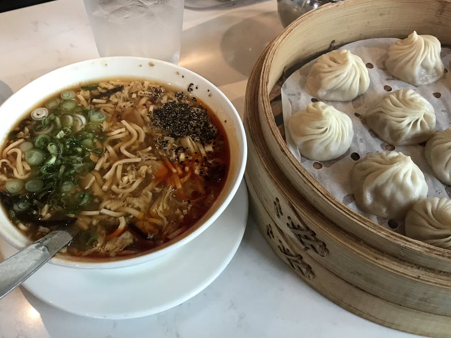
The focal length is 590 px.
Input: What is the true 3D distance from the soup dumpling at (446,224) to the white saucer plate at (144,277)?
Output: Best guess: 18.5 cm.
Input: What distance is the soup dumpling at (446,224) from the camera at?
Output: Roughly 35.9 cm from the viewpoint.
